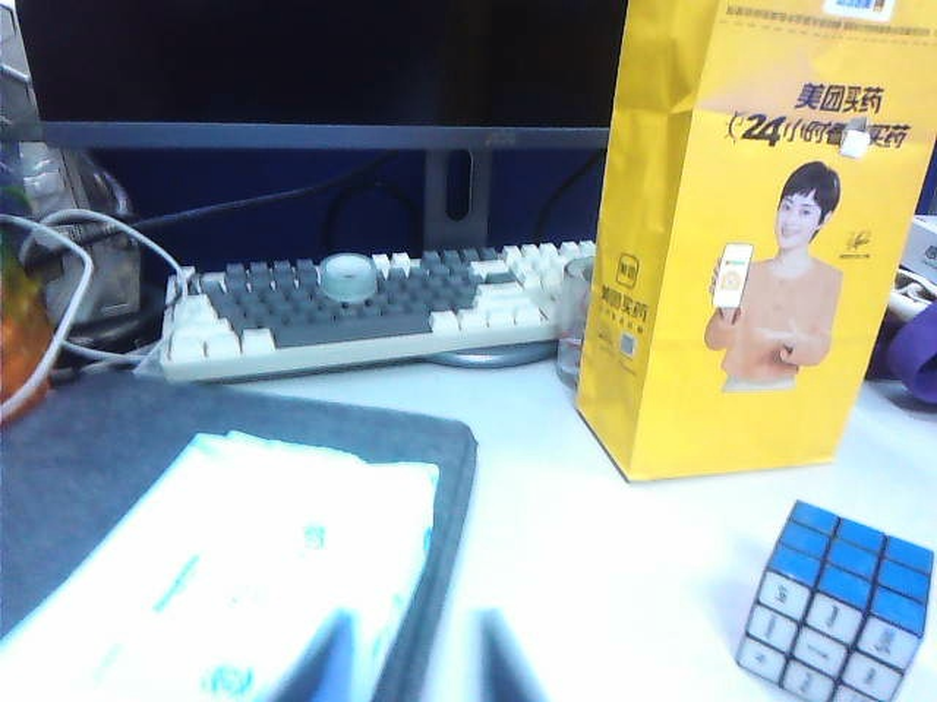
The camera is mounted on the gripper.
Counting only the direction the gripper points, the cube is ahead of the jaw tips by 0.114 m.
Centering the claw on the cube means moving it 0.148 m right and 0.144 m down.
